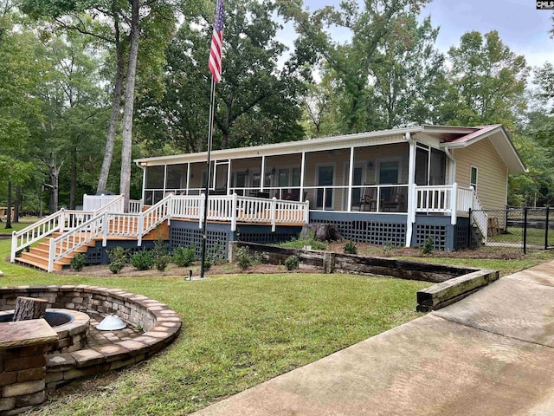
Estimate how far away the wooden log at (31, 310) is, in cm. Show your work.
Edge pixels: (14, 309), (46, 308)
Physical span: about 28.8 cm
Apparent span = sqrt((46 - 14)^2 + (309 - 308)^2) = 32 px
Focal length: about 370 px
Depth = focal length * physical span / apparent span = 370 * 28.8 / 32 = 333.0 cm
